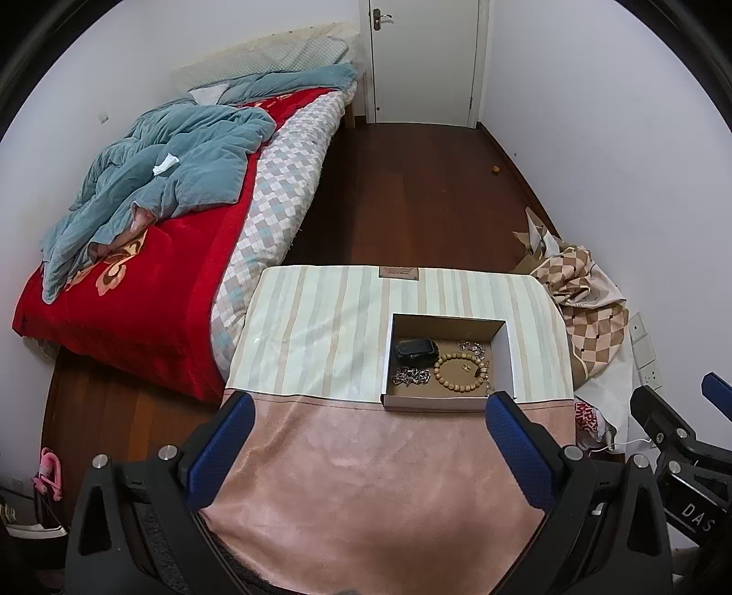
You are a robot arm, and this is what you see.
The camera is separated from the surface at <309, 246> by 118 cm.
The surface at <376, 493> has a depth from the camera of 32 cm.
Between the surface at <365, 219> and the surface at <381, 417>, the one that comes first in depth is the surface at <381, 417>.
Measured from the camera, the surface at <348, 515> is 31 cm away.
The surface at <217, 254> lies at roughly 50 cm from the camera.
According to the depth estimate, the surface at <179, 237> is 54 cm from the camera.
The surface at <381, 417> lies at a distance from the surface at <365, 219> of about 105 cm.
